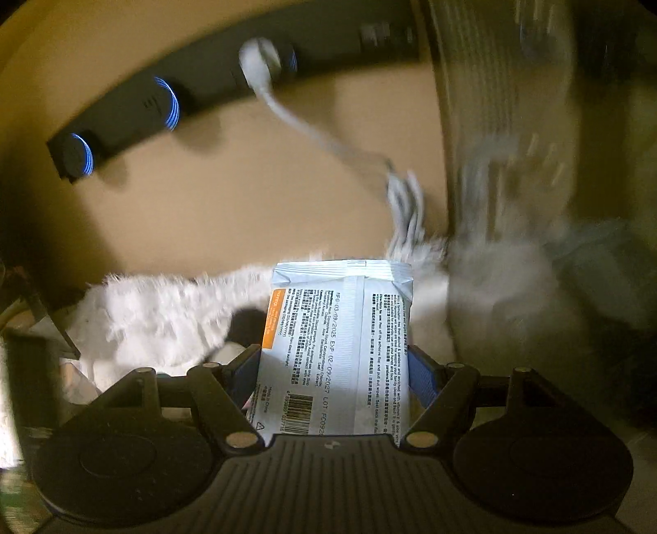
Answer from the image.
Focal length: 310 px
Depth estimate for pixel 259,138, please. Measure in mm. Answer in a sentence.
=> The estimated depth of pixel 259,138 from the camera is 301 millimetres.
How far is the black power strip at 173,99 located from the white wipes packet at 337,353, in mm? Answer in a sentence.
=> The real-world distance between the black power strip at 173,99 and the white wipes packet at 337,353 is approximately 305 millimetres.
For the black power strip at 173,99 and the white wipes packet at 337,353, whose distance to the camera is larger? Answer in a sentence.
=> Seen from the camera, of the black power strip at 173,99 and the white wipes packet at 337,353 the further one is the black power strip.
